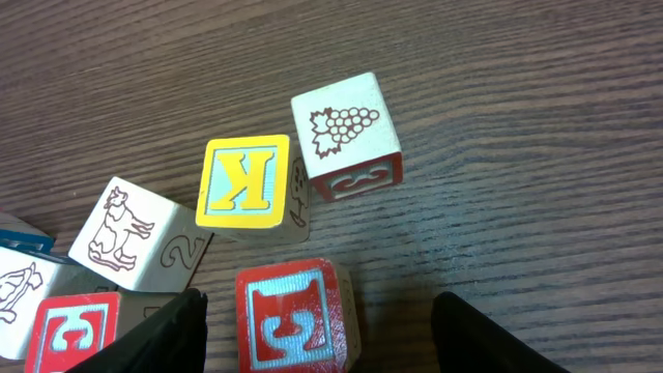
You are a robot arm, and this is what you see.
end-effector offset to the yellow cube located at (252, 210) (millimeters; count right and down and forward as positive) ... -23, -21, +18
end-effector offset to the red-faced cube located at (348, 139) (millimeters; use signs: + is right and down and forward) ... +6, -40, +30
end-effector offset to the white cube located at (141, 242) (millimeters; positive means right and down and forward) ... -60, -10, +17
